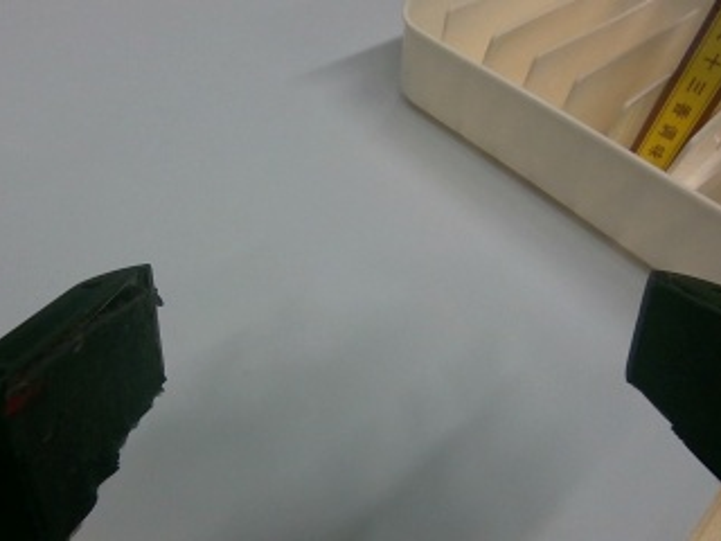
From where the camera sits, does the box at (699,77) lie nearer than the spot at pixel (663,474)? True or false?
False.
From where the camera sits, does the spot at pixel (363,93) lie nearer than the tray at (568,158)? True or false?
False.
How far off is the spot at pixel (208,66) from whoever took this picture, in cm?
31.6
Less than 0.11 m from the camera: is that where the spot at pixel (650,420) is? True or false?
False.
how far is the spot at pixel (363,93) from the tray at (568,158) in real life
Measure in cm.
13.9
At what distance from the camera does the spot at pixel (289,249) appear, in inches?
9.0
